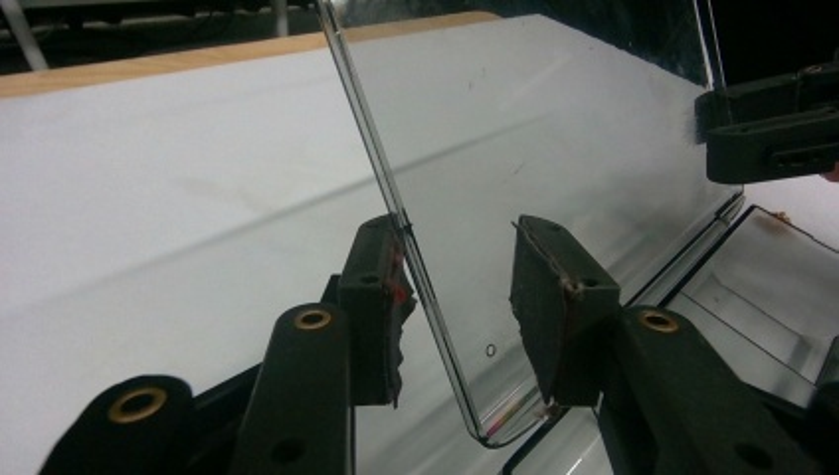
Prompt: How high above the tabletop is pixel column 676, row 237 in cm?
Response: About 4 centimeters.

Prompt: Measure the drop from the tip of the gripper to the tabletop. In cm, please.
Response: About 6 centimeters.

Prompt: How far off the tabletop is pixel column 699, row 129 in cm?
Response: About 7 centimeters.

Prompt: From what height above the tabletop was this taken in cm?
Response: About 15 centimeters.

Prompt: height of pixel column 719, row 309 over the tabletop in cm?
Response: About 0 centimeters.

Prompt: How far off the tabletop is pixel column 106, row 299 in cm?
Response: About 0 centimeters.

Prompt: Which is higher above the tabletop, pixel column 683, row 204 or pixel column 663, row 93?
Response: Pixel column 663, row 93.

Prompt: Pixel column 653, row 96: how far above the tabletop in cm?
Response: About 8 centimeters.

